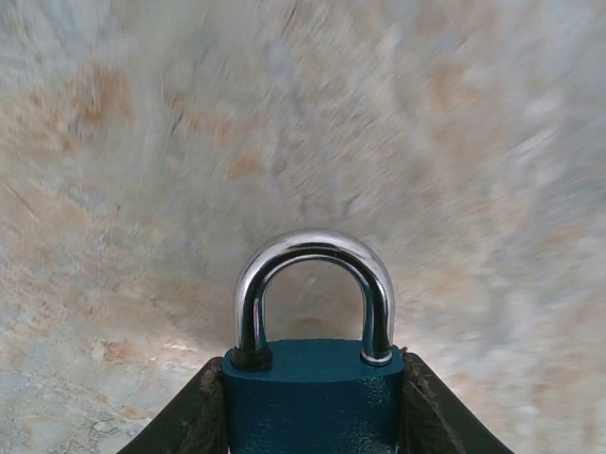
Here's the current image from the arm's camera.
3D distance between point (502, 161) and point (379, 126): 32 mm.
real distance point (265, 48) to point (373, 146): 33 mm.
point (265, 48) distance to camera: 93 mm.
estimated depth of point (373, 146): 100 mm.
less depth (point (502, 161) vs point (209, 405)): Point (209, 405).
point (539, 174) distance from point (303, 172): 60 mm.
measured depth of point (303, 172): 100 mm.
